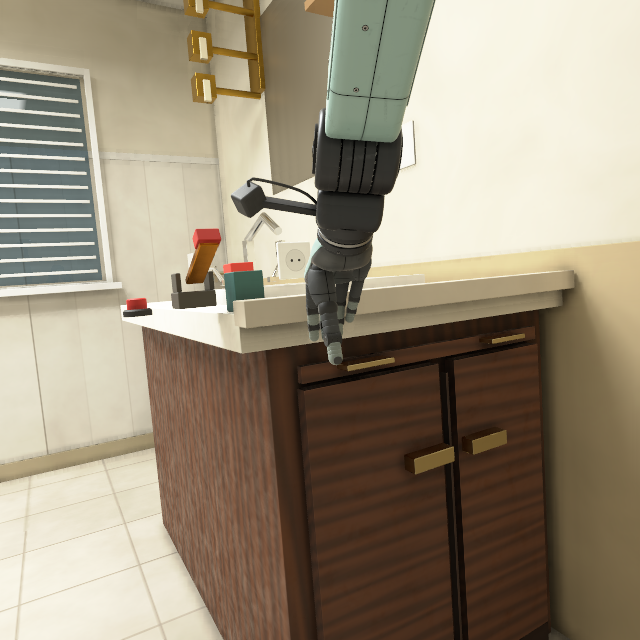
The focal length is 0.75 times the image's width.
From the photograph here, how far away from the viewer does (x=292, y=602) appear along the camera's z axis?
844mm

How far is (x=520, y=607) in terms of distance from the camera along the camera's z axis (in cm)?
110.1

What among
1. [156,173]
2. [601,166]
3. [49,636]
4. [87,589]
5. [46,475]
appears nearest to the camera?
[601,166]

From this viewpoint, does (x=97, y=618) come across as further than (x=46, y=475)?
No

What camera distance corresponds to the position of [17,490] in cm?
238.4

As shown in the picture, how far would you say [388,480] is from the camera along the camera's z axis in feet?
2.95

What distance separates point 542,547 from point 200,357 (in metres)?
0.92

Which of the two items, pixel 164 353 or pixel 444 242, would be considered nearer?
pixel 444 242

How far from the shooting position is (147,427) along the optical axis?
287.3cm

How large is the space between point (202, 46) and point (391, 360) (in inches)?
75.45

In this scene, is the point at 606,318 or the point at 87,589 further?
the point at 87,589

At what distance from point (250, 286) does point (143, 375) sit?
2302mm

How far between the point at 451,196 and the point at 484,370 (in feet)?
1.90

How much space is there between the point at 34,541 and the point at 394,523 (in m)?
1.64

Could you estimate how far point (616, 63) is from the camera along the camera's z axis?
3.131 feet

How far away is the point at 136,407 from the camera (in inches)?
111.73

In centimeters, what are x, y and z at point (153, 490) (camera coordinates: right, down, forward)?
(-77.8, 79.7, 225.9)

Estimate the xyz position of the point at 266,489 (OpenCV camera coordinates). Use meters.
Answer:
(-0.096, 0.305, 0.869)

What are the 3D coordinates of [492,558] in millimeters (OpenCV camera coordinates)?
(374, 517, 1049)

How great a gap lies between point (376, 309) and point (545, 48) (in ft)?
2.51

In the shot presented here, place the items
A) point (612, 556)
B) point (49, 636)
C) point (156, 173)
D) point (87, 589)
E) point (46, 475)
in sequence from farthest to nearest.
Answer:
point (156, 173) → point (46, 475) → point (87, 589) → point (49, 636) → point (612, 556)

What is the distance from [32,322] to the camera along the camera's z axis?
256.4 centimetres

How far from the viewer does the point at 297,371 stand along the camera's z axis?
0.83 meters
